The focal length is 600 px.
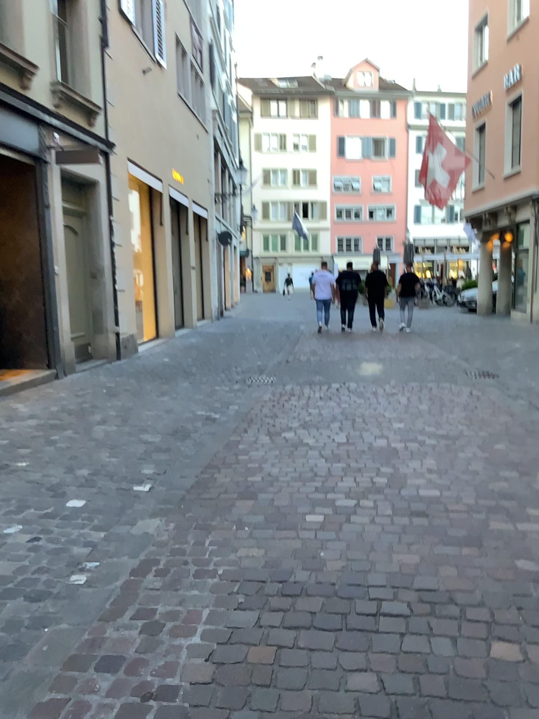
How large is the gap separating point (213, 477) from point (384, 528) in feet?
4.38

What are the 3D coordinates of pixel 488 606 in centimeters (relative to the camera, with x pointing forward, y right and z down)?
(226, 83, 96)

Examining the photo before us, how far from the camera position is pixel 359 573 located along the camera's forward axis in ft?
8.36

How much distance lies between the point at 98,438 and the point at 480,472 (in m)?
2.91

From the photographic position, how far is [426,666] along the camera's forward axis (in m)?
1.93

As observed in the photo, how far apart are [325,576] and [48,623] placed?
1110mm

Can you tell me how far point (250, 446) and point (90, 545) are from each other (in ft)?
6.09

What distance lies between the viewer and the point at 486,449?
4340mm

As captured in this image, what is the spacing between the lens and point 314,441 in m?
4.73

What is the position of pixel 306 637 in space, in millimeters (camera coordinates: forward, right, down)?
(2094, 131, 995)

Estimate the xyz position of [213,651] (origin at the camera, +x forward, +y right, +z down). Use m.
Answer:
(2.04, -0.19, 1.02)

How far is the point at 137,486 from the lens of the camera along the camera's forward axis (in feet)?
12.5

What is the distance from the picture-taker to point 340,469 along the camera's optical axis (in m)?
4.01

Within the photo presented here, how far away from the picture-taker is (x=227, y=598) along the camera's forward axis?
239cm

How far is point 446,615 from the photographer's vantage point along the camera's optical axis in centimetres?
221

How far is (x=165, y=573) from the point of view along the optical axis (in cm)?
264

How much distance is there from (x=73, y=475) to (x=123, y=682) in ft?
7.43
